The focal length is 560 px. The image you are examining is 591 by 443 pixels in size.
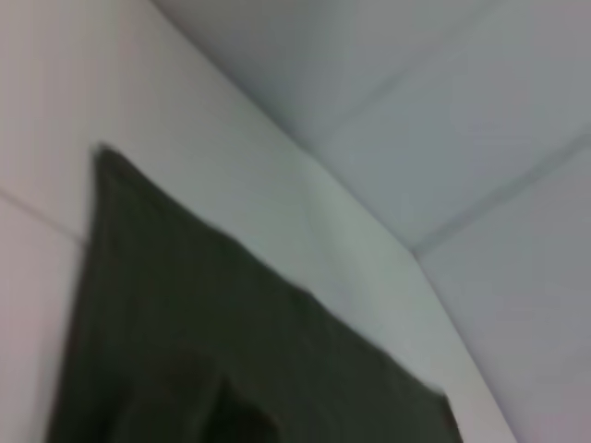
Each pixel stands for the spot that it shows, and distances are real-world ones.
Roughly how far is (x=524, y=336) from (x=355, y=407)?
588mm

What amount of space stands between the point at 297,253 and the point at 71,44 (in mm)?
286

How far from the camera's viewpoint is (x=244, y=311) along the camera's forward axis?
1.339ft

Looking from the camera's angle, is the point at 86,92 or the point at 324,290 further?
the point at 324,290

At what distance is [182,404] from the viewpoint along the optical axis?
0.952 feet

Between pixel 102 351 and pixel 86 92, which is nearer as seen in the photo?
pixel 102 351

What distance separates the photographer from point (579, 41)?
94.8 cm

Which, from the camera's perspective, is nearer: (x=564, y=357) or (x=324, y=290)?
(x=324, y=290)

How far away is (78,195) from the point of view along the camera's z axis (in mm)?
336

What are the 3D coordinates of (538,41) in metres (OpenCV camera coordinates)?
(0.410, -0.301, 0.933)

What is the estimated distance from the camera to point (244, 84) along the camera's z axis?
0.863 metres

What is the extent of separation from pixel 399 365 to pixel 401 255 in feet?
1.443

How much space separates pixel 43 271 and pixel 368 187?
2.759 ft

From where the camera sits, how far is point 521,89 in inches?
38.89

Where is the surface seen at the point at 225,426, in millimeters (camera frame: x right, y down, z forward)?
(-34, 110, 307)

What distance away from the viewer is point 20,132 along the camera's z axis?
0.329 m

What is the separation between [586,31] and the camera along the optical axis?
3.073ft

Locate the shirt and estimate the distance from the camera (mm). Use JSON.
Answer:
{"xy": [232, 361], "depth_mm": 354}
